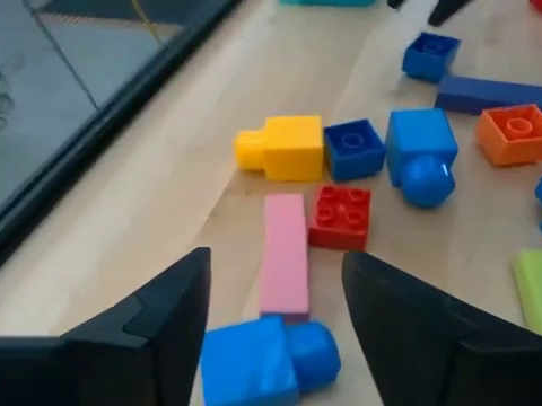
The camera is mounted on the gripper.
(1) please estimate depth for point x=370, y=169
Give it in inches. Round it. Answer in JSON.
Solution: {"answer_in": 9}
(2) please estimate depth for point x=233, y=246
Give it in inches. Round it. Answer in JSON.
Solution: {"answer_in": 9}
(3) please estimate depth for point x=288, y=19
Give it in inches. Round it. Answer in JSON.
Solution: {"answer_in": 16}
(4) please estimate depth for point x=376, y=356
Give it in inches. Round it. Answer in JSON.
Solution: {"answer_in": 3}
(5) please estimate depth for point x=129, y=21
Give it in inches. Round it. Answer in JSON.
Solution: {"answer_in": 93}
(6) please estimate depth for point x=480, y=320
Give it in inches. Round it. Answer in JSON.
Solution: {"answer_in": 3}
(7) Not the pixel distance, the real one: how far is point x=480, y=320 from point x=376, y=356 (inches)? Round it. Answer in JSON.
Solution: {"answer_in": 1}
